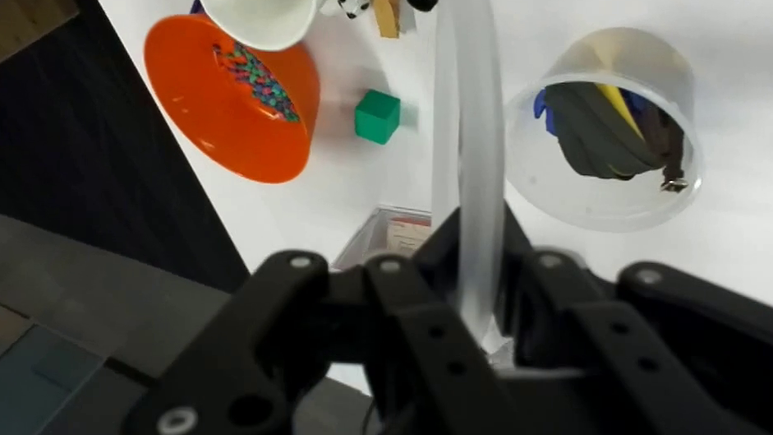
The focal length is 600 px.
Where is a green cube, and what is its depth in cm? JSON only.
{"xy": [379, 105], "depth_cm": 49.7}
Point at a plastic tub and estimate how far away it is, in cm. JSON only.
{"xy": [623, 58], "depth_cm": 34.3}
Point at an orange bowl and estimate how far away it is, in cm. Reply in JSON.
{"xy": [236, 91], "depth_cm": 60.1}
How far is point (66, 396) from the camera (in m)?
4.423
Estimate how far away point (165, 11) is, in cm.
59.5
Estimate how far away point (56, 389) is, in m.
4.479
